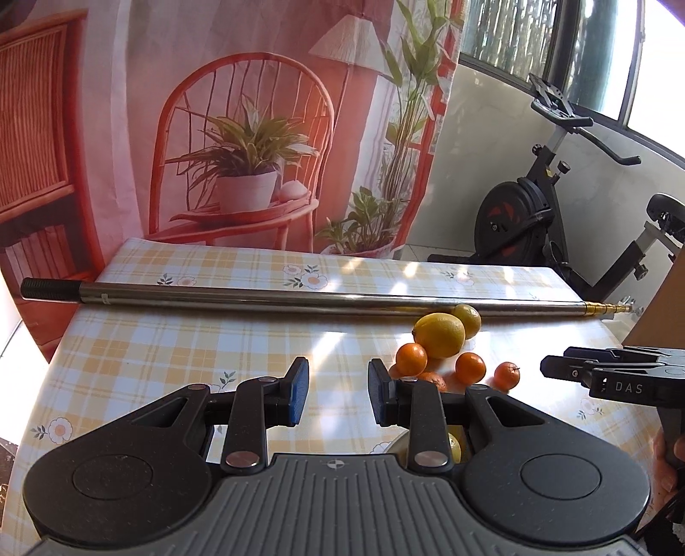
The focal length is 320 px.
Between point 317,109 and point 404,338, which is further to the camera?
point 317,109

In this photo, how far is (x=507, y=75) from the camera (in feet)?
3.97

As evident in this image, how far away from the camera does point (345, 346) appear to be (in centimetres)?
37.0

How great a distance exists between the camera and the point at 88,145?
0.35 meters

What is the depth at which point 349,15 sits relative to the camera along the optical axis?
1.643ft

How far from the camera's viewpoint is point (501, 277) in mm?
583

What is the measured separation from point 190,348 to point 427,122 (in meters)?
0.95

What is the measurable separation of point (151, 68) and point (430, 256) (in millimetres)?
1485

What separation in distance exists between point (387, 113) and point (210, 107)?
49.8 cm

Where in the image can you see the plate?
(395, 447)

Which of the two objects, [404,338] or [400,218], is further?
[400,218]

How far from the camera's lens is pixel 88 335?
29.8cm

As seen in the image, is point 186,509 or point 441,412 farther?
point 441,412

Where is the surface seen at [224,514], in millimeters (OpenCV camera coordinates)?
(-19, 39, 43)

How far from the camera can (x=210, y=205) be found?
59.3 centimetres

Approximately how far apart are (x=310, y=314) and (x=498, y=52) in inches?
68.20

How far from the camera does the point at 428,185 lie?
1483 millimetres

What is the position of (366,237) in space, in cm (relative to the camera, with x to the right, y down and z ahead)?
(9.7, -17.0, 102.1)
